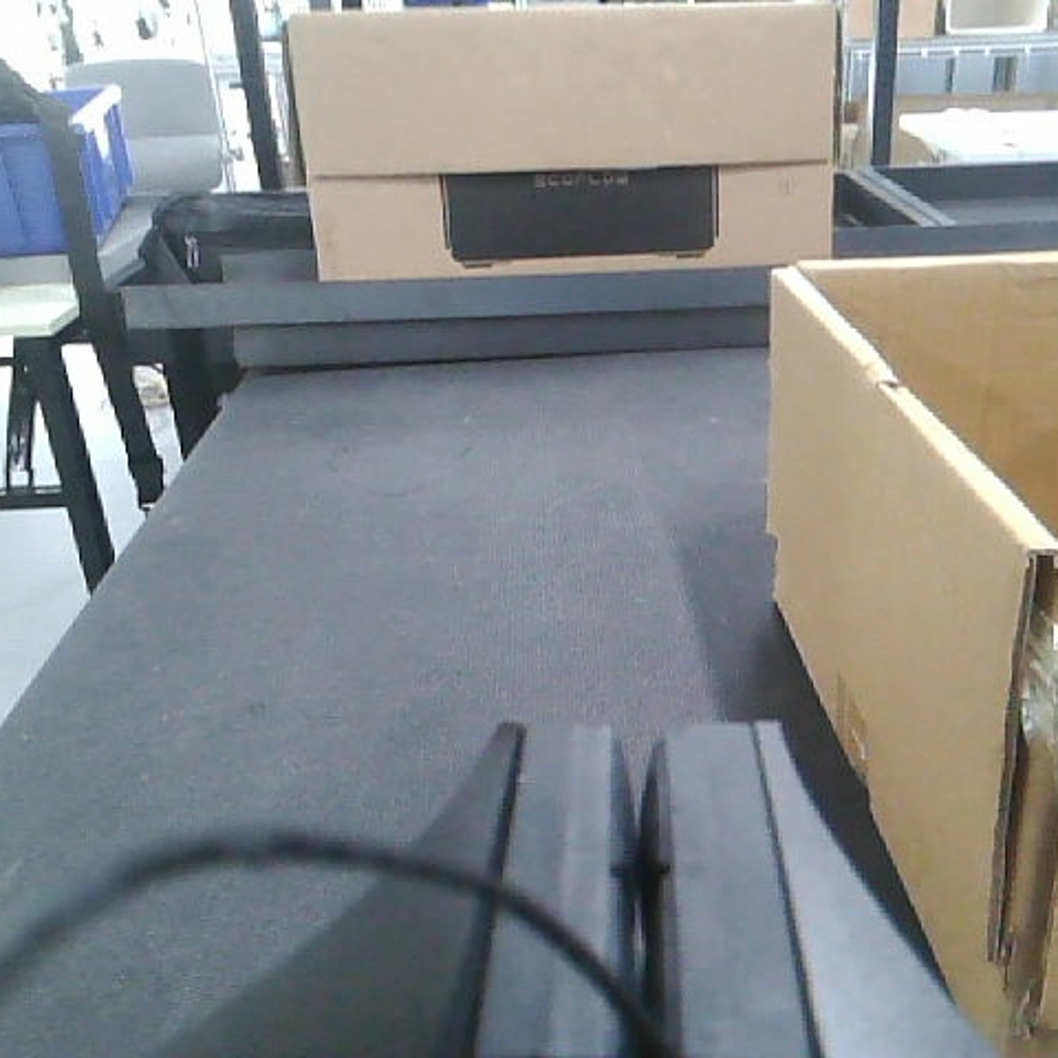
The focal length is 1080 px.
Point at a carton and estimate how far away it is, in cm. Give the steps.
Pixel: (492, 142)
Edge pixels: (303, 147), (834, 129)
Apparent span = √((834 - 303)² + (147 - 129)²) = 531 px
True span ≈ 49.8 cm
Depth = focal length · true span / apparent span = 1080 · 49.8 / 531 = 101.3 cm
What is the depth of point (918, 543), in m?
0.37
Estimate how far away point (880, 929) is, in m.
0.07
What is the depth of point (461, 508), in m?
0.77
